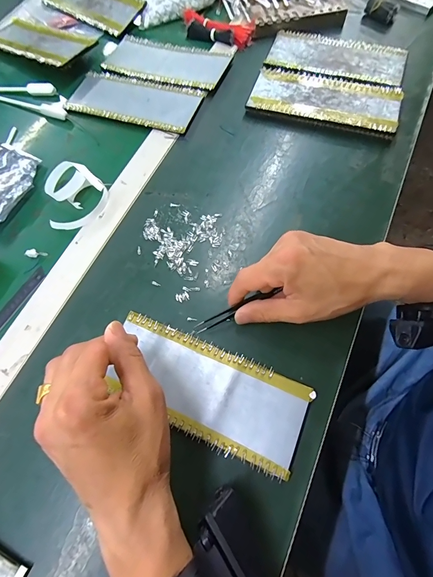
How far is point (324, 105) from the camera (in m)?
0.43
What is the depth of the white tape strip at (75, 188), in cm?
39.2
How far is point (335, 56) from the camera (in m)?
0.47
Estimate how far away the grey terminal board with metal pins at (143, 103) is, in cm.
46.2
